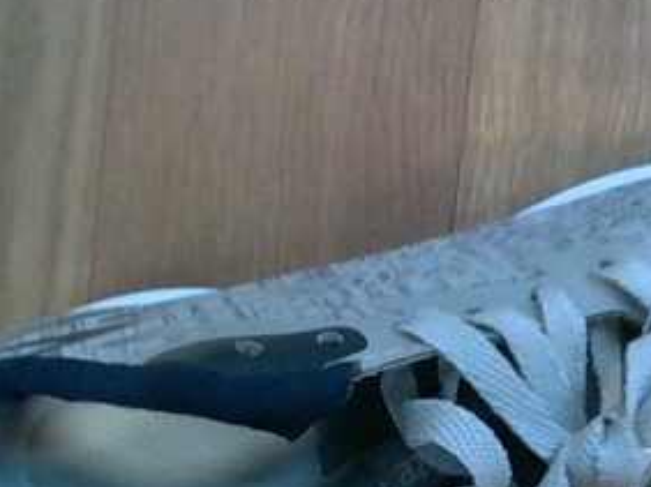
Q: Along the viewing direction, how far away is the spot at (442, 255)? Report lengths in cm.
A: 19.8 centimeters.
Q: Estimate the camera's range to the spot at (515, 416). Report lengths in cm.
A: 15.4 centimeters.
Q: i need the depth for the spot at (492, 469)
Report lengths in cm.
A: 14.0 centimeters.
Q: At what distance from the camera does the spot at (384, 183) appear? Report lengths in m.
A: 0.262 meters.
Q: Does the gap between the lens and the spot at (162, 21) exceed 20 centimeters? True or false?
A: True.
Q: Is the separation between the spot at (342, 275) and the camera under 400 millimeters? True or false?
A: True.
